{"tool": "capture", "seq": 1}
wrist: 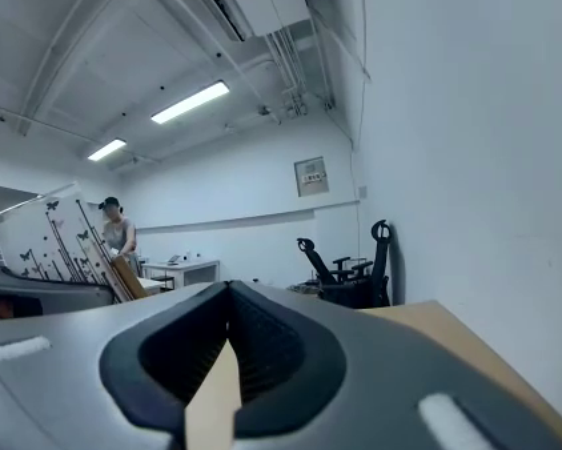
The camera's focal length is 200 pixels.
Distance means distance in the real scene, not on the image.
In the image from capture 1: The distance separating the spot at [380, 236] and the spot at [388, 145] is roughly 2.3 feet.
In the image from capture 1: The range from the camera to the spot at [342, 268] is 9.0 feet.
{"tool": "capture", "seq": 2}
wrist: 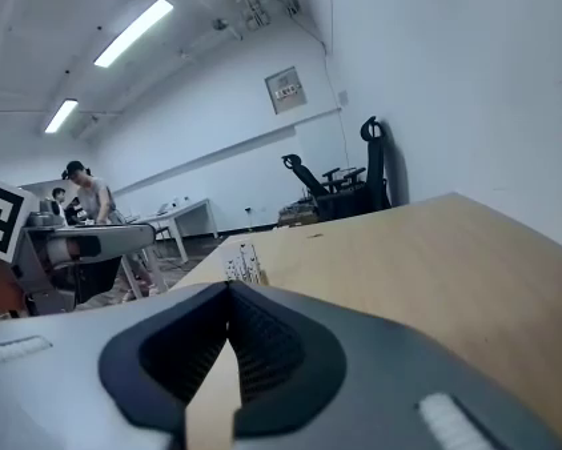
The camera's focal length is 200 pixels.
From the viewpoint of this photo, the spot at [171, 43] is 5.7 feet away.
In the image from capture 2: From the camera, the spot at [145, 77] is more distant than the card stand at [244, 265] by 5.3 feet.
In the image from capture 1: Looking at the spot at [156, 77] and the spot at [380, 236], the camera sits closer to the spot at [380, 236].
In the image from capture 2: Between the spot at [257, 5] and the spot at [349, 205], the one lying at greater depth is the spot at [257, 5].
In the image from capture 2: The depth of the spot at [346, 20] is 3.1 feet.
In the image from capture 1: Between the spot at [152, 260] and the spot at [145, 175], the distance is 6.5 feet.
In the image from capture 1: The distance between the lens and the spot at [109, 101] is 6.5 feet.
